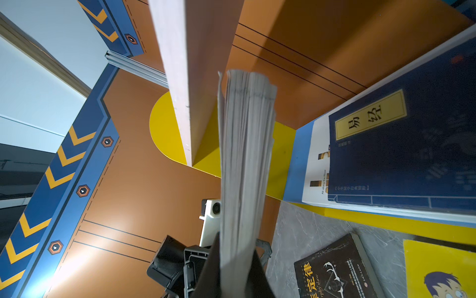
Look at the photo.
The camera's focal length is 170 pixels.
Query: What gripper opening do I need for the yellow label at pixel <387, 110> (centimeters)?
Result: 2.9
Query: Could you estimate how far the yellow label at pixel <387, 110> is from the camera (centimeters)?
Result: 19.2
